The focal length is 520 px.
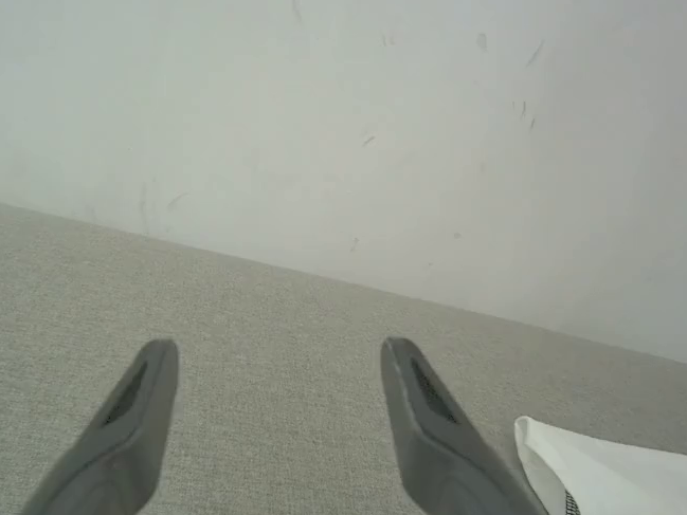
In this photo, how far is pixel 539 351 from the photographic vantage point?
478mm

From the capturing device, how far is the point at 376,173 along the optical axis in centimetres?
60.6

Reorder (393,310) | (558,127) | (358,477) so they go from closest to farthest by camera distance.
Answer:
1. (358,477)
2. (393,310)
3. (558,127)

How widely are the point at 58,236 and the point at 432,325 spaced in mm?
318

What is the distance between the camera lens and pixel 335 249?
641 mm

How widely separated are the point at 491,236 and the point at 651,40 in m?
0.267

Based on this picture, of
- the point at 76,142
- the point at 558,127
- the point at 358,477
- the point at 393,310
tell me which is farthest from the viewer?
the point at 558,127

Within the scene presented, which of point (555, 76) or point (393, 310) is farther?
point (555, 76)

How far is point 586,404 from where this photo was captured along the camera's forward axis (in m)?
0.410

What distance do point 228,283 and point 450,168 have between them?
0.328 metres

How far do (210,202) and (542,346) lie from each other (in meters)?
0.375

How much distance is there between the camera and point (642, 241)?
715 millimetres

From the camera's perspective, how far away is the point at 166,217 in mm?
584

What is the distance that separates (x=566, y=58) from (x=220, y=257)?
1.406ft

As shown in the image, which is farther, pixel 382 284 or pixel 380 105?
pixel 382 284

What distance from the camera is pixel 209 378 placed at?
29.9 centimetres

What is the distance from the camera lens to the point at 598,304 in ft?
2.474

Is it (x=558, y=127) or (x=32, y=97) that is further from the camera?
(x=558, y=127)

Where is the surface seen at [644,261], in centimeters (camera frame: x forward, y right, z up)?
(73.3, 40.2, -0.6)

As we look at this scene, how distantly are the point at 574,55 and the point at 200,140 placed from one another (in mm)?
410

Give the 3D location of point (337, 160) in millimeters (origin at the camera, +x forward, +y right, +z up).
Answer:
(591, -9, 109)

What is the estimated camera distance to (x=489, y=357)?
42.8 centimetres

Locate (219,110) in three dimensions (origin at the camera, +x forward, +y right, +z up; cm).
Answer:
(54.3, -13.0, 15.4)
